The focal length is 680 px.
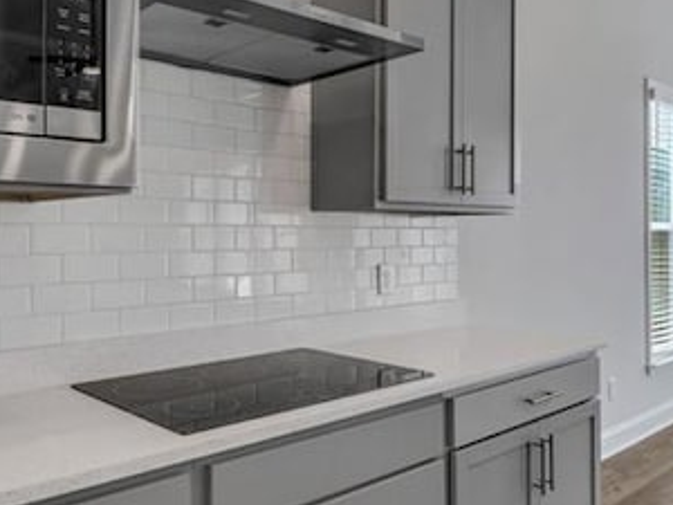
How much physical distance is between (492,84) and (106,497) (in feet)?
6.45

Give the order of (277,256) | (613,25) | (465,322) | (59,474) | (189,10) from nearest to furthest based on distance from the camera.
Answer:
(59,474), (189,10), (277,256), (465,322), (613,25)

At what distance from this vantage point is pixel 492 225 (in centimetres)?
311

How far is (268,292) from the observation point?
7.17 feet

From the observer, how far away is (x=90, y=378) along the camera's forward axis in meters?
1.74

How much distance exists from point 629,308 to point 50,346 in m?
3.49

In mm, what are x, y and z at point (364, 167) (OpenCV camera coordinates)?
(86, -274, 2151)

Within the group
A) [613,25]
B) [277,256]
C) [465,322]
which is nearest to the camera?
[277,256]

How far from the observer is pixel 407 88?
2.18 m

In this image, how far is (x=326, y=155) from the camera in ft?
7.43

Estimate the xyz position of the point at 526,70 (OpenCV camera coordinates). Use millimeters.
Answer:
(927, -897, 3326)

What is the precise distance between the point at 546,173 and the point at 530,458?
178 centimetres

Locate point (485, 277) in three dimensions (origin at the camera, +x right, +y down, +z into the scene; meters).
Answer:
(0.67, 0.11, 3.07)

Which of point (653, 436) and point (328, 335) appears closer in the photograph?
point (328, 335)

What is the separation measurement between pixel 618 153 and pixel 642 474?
1807 millimetres

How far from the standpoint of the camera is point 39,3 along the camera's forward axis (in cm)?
123

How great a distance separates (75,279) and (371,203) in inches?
36.0

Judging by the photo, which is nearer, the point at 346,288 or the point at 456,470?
the point at 456,470

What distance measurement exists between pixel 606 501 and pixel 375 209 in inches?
84.7

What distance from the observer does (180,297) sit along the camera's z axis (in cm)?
196

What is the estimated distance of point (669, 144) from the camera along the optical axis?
468 centimetres

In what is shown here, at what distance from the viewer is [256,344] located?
213 cm

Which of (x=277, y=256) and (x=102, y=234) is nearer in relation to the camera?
(x=102, y=234)
